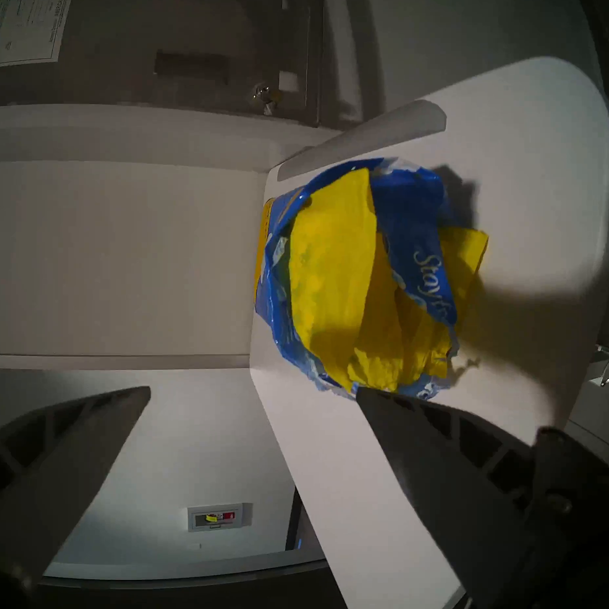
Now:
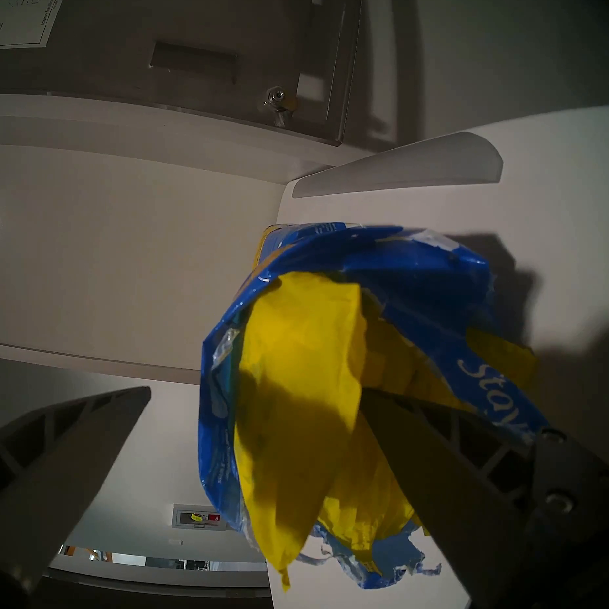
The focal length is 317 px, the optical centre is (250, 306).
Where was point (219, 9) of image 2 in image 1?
[206, 21]
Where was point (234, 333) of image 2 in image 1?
[284, 240]
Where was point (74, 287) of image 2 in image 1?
[80, 290]
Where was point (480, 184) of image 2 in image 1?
[432, 135]
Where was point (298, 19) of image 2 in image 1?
[272, 25]
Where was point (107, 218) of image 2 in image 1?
[106, 220]
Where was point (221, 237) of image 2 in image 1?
[214, 227]
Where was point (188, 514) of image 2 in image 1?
[203, 516]
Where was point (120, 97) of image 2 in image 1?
[130, 101]
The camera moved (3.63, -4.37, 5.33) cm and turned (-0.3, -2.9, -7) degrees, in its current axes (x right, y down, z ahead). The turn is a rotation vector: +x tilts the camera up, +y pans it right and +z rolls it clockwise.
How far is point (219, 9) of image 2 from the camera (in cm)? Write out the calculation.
Same point in image 1: (206, 21)
Lens distortion: too large to triangulate
Estimated depth ≈ 27.3 cm
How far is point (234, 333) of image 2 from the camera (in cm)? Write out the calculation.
Same point in image 1: (284, 240)
Lens distortion: small
Corrected for the turn = (284, 240) rotated by (0.3, 2.9, 7) degrees = (308, 243)
Disparity in y = 243 - 333 = -90 px
Pixels from centre = 243 - 306 = -63 px
Depth = (focal length * move down - pixels from centre * move ahead) / disparity = (317 * (-4.37) - (-63) * 5.33) / (-90) = (-1385.29 - (-335.79)) / (-90) = -1049.5 / (-90) = 11.7 cm
